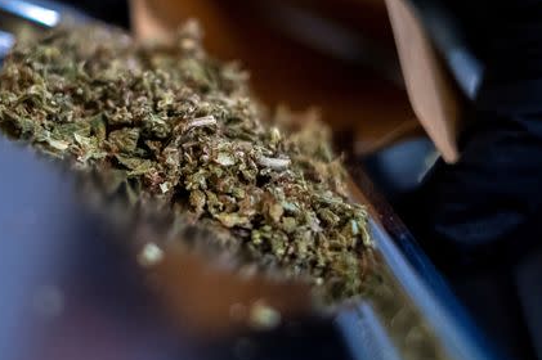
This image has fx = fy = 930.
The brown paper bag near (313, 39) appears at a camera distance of 22.1 cm.
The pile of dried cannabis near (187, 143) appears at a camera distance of 15.7 cm.
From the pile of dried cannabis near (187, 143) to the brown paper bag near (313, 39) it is 7.5 cm.
